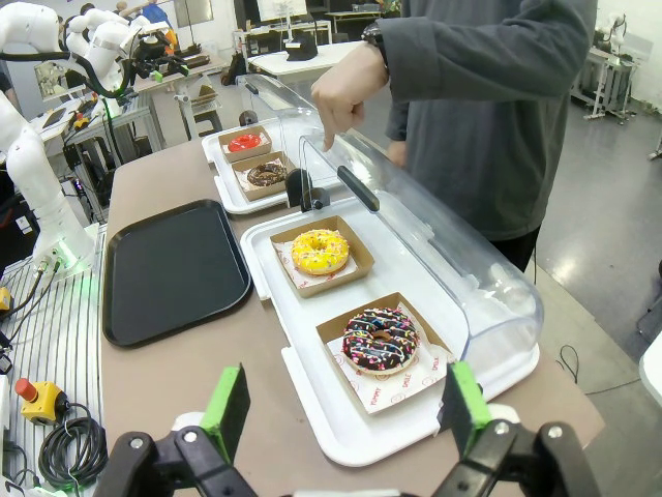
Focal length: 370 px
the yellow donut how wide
Around 88mm
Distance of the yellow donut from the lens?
Around 582mm
